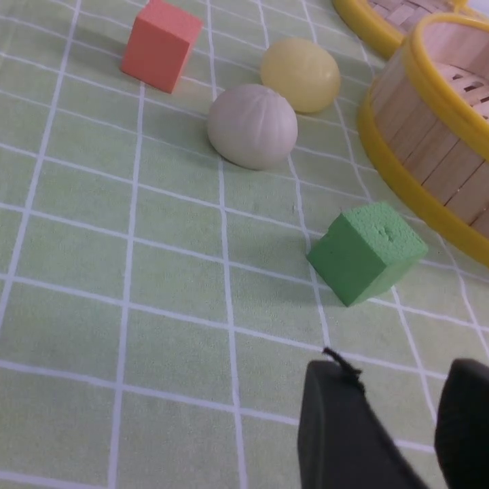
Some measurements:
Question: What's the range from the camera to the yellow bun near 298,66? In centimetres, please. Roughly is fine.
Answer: ~39 centimetres

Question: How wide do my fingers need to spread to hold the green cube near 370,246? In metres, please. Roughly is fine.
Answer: ~0.05 metres

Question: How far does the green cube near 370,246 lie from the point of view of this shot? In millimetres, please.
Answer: ~280 millimetres

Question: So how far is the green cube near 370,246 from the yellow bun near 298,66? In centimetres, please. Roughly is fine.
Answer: ~16 centimetres

